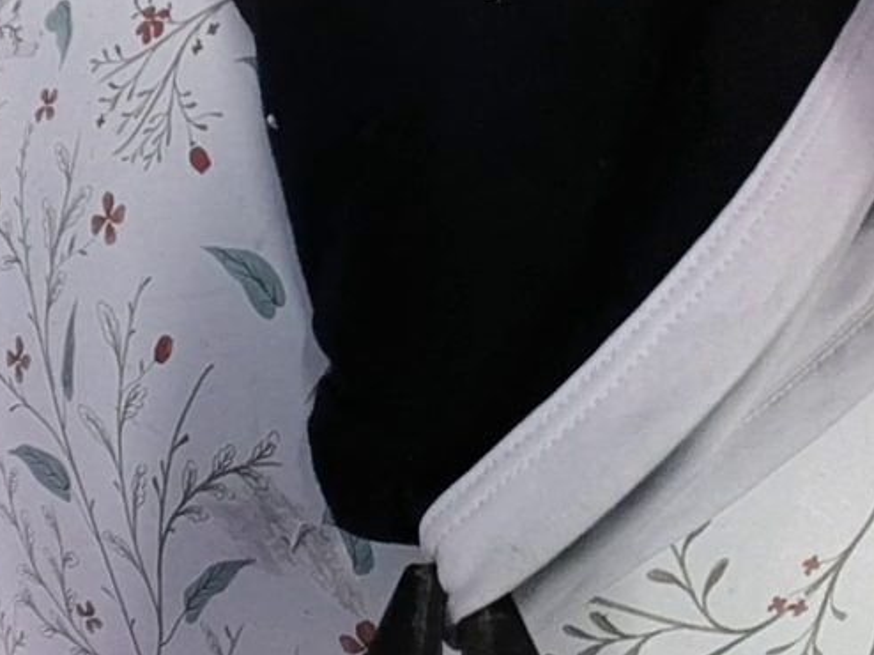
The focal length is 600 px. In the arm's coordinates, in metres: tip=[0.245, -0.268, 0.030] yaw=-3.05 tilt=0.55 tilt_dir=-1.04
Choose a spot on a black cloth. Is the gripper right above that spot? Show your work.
Black cloth: at (528, 69)
Spot straight below the gripper: (451, 587)
Gap right in the image ≈ 0.012 m
Gap up in the image ≈ 0.091 m
Image right, in the arm's axes = (cos(yaw), sin(yaw)) = (cos(-3.05), sin(-3.05)) = (-0.996, -0.091)
Image up, in the arm's axes = (-sin(yaw), cos(yaw)) = (0.091, -0.996)
Move = gap right · image right + gap up · image up = 0.012 · (-0.996, -0.091) + 0.091 · (0.091, -0.996) = (-0.004, -0.092) m
New position = tip + move = (0.245, -0.268) + (-0.004, -0.092) = (0.241, -0.360) m
Length of the move = √((-0.004)² + (-0.092)²) = 0.092 m
Lined up (within 0.02 m)? 0.092 ≥ 0.02, so no
